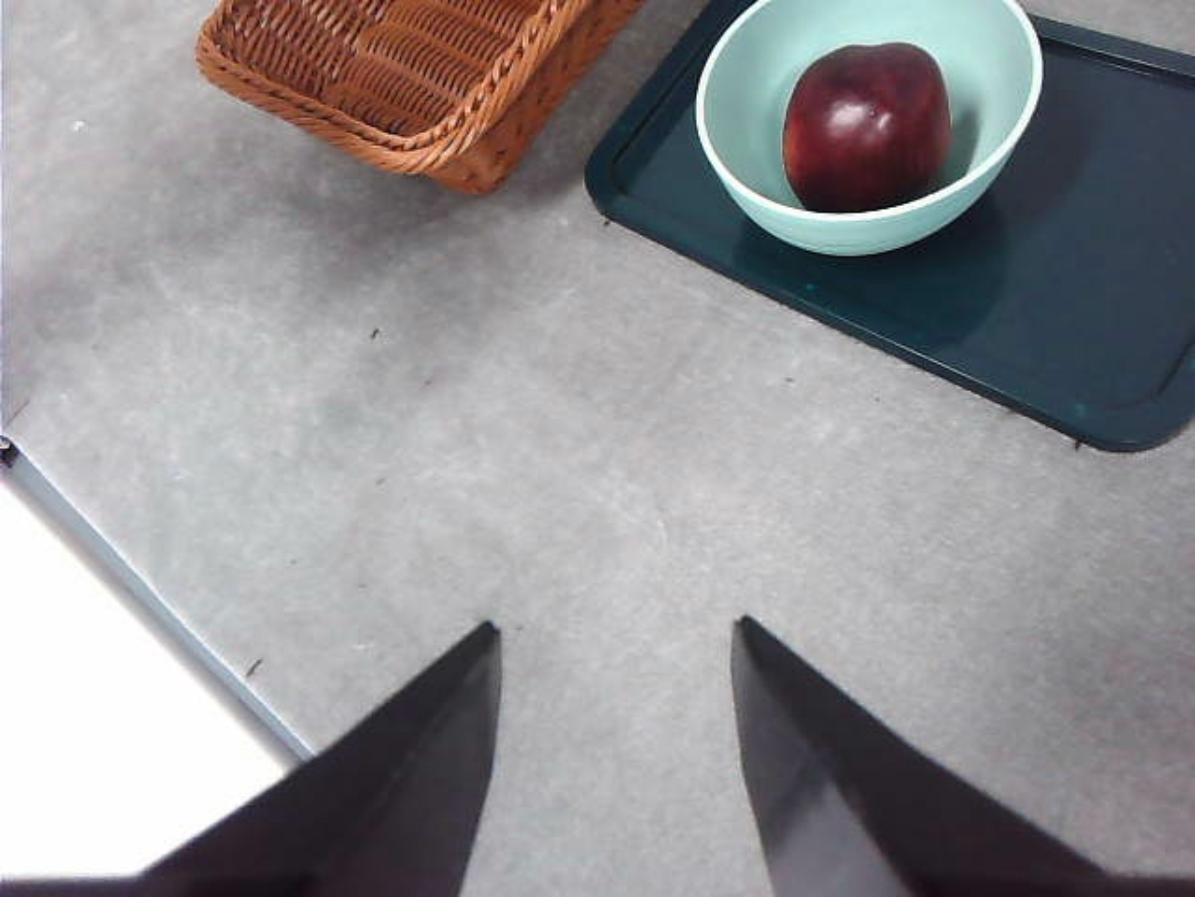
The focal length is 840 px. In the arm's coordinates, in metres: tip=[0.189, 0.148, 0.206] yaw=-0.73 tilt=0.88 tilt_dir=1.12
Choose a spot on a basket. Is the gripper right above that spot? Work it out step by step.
Basket: at (437, 88)
Where the gripper would land: (787, 773)
Gap right in the picture ≈ -0.147 m
Gap up in the picture ≈ 0.334 m
Picture right, in the arm's axes = (cos(yaw), sin(yaw)) = (cos(-0.73), sin(-0.73)) = (0.745, -0.667)
Picture up, in the arm's axes = (-sin(yaw), cos(yaw)) = (0.667, 0.745)
Move = gap right × picture right + gap up × picture up = -0.147 × (0.745, -0.667) + 0.334 × (0.667, 0.745) = (0.113, 0.347) m
New position = tip + move = (0.189, 0.148) + (0.113, 0.347) = (0.302, 0.495) m
Length of the move = √(0.113² + 0.347²) = 0.365 m
Lined up (within 0.02 m)? 0.365 ≥ 0.02, so no
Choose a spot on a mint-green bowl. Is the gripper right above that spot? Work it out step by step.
Mint-green bowl: at (984, 47)
Where the gripper would land: (787, 773)
Gap right in the picture ≈ 0.100 m
Gap up in the picture ≈ 0.242 m
Picture right, in the arm's axes = (cos(yaw), sin(yaw)) = (cos(-0.73), sin(-0.73)) = (0.745, -0.667)
Picture up, in the arm's axes = (-sin(yaw), cos(yaw)) = (0.667, 0.745)
Move = gap right × picture right + gap up × picture up = 0.100 × (0.745, -0.667) + 0.242 × (0.667, 0.745) = (0.236, 0.114) m
New position = tip + move = (0.189, 0.148) + (0.236, 0.114) = (0.425, 0.262) m
Length of the move = √(0.236² + 0.114²) = 0.262 m
Lined up (within 0.02 m)? 0.262 ≥ 0.02, so no
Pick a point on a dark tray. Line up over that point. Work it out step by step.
Dark tray: at (1052, 299)
Where the gripper would land: (787, 773)
Gap right in the picture ≈ 0.112 m
Gap up in the picture ≈ 0.162 m
Picture right, in the arm's axes = (cos(yaw), sin(yaw)) = (cos(-0.73), sin(-0.73)) = (0.745, -0.667)
Picture up, in the arm's axes = (-sin(yaw), cos(yaw)) = (0.667, 0.745)
Move = gap right × picture right + gap up × picture up = 0.112 × (0.745, -0.667) + 0.162 × (0.667, 0.745) = (0.191, 0.046) m
New position = tip + move = (0.189, 0.148) + (0.191, 0.046) = (0.380, 0.194) m
Length of the move = √(0.191² + 0.046²) = 0.196 m
Lined up already (within 0.02 m)? 0.196 ≥ 0.02, so no
